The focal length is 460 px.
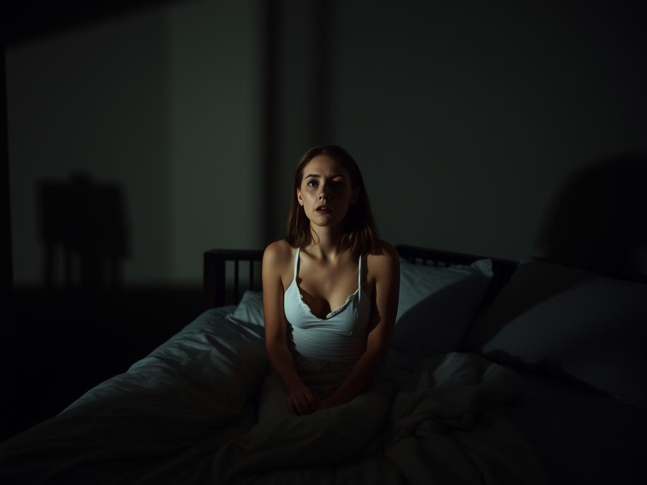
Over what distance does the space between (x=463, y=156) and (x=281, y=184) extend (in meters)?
0.81

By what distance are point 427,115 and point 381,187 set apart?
35cm

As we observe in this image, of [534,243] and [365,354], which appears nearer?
[365,354]

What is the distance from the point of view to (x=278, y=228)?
2143mm

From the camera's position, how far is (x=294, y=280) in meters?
1.12

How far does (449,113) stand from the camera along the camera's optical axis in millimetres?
1814

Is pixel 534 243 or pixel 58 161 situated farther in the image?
pixel 58 161

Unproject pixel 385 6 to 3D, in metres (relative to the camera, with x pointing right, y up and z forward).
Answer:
(0.25, 0.96, 1.86)

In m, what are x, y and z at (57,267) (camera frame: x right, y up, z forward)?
(-1.30, -0.12, 2.22)

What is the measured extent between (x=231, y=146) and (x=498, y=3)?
1.24 meters

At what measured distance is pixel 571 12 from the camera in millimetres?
1579

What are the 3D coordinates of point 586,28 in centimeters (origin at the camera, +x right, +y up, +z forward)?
(90, 73, 156)

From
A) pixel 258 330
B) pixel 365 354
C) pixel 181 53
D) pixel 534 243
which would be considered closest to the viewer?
pixel 365 354

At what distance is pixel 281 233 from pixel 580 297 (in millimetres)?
1277

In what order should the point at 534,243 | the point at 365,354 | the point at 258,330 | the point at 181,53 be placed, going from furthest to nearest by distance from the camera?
the point at 181,53
the point at 534,243
the point at 258,330
the point at 365,354

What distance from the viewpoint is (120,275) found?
87.4 inches

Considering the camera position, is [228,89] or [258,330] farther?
[228,89]

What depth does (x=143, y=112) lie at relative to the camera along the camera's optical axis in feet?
6.93

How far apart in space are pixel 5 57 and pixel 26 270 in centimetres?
99

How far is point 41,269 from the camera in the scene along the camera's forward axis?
2.22 m

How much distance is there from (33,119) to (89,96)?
28cm

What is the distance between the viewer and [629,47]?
149cm

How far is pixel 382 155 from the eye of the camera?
1.94m
